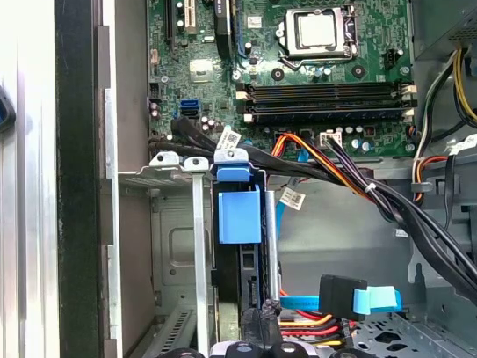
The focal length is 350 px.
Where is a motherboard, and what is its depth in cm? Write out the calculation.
Pixel: (268, 55)
Endpoints: (149, 64), (410, 64)
Size in the image = 410 - 149 = 261 px
Real size: about 24.3 cm
Depth = focal length * real size / size in the image = 350 * 24.3 / 261 = 32.6 cm
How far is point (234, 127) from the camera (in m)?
0.32
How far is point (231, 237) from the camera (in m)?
0.17
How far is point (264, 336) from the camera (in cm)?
14.1
